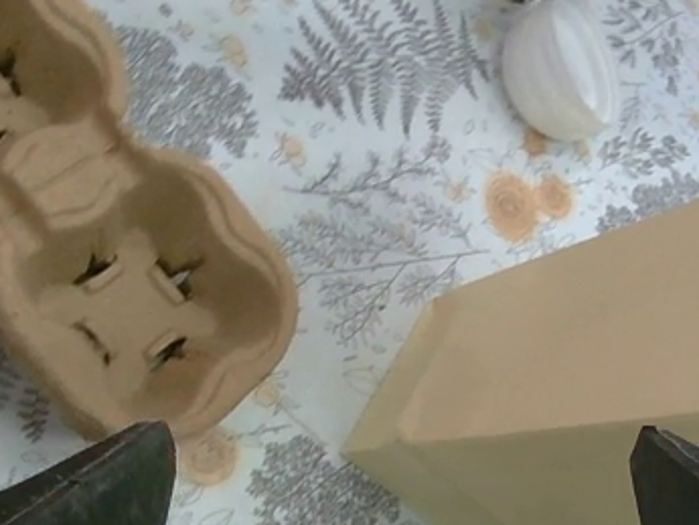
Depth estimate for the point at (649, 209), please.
Approx. 22.9 inches.
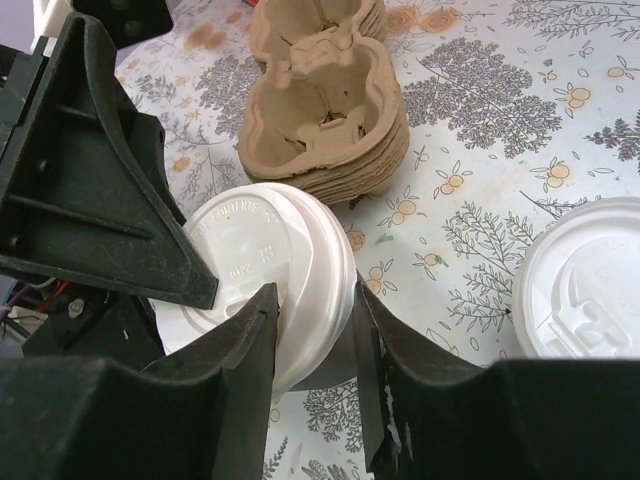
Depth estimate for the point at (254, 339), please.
Approx. 3.6 inches.
